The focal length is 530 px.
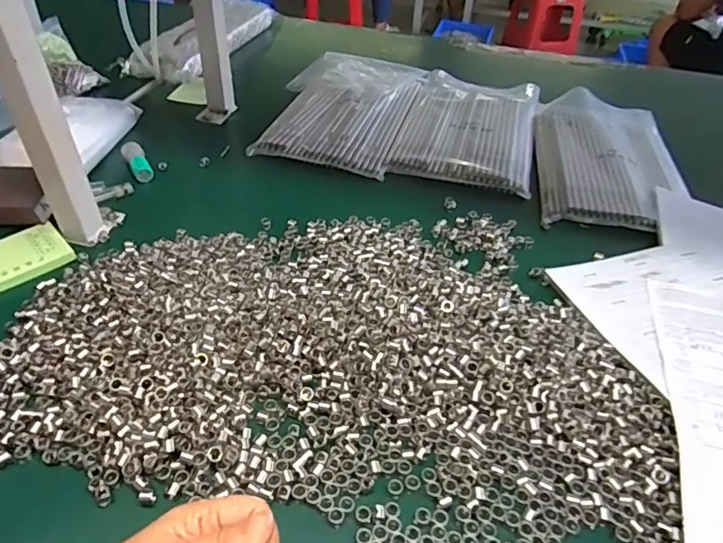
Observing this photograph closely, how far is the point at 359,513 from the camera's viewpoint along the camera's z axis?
345 mm

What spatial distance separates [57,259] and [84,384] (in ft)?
0.58

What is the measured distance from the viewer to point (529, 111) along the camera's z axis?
0.82 metres

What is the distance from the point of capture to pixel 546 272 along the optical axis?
1.749 feet

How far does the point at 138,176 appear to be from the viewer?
644 mm

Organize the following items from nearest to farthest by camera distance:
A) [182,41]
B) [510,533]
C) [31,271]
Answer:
1. [510,533]
2. [31,271]
3. [182,41]

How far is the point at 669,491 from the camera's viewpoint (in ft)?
1.19

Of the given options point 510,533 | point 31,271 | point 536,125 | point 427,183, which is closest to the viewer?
point 510,533

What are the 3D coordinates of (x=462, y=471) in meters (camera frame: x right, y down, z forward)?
(0.071, 0.140, 0.369)

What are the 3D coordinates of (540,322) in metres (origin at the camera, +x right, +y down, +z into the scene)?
(0.160, 0.046, 0.470)

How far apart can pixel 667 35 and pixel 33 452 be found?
9.246 feet

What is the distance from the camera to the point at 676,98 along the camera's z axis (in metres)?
1.05

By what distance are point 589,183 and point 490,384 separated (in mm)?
359

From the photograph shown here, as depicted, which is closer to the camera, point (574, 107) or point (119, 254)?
point (119, 254)

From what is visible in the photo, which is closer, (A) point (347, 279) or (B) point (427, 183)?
(A) point (347, 279)

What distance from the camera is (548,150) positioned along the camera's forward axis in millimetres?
728

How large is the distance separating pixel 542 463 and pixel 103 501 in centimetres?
30.1

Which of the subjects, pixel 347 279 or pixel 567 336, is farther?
pixel 347 279

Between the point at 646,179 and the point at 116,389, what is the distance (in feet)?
2.10

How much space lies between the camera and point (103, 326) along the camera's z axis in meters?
0.45

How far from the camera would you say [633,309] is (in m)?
0.49

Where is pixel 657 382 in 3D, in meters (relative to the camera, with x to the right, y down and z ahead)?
(0.236, 0.088, 0.420)

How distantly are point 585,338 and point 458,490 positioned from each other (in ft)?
0.61
